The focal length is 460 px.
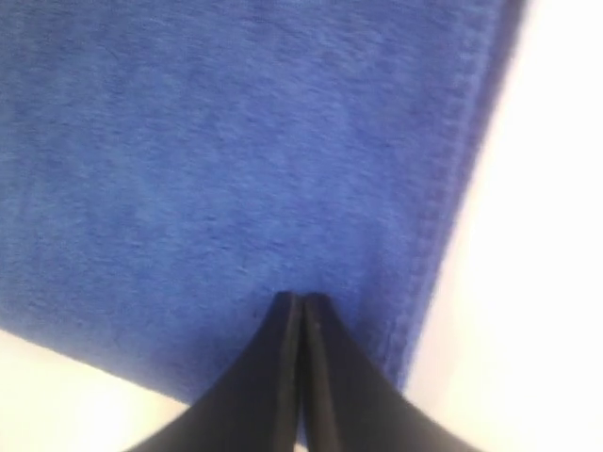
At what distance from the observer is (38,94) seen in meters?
0.14

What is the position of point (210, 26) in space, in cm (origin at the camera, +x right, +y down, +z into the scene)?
(-2.4, -4.7, 12.4)

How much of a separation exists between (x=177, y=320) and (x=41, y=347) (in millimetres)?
58

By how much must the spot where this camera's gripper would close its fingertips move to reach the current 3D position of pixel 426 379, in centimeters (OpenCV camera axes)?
(3.4, 1.4, 0.4)

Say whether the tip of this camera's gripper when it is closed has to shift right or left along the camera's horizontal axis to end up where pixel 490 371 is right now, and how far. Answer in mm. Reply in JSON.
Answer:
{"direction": "right", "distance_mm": 49}

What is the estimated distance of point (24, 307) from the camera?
0.495ft

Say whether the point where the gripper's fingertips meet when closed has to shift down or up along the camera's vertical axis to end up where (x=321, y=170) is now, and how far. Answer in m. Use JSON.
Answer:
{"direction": "up", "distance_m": 0.041}

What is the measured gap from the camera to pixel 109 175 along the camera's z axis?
13.7 centimetres

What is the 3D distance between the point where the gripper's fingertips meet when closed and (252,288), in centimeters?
1.8

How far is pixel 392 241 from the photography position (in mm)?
118

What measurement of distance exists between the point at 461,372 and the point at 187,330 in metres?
0.08

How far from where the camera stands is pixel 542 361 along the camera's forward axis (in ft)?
0.38

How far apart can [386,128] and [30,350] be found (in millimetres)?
140

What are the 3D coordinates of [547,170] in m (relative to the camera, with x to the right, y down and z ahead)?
(0.059, -0.008, 0.112)

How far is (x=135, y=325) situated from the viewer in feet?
0.47

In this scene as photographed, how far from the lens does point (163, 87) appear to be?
5.08 inches

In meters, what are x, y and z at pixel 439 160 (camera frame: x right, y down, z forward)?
(0.034, -0.011, 0.113)

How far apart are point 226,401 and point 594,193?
9.5cm

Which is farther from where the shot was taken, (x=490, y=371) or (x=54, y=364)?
(x=54, y=364)

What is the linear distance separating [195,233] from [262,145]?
3.2 cm

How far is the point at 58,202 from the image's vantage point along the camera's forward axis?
142mm

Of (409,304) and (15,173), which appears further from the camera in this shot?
(15,173)

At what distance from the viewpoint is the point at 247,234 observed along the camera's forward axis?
0.13 m

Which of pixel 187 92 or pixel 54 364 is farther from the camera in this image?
pixel 54 364

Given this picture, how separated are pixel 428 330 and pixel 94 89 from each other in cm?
11.4
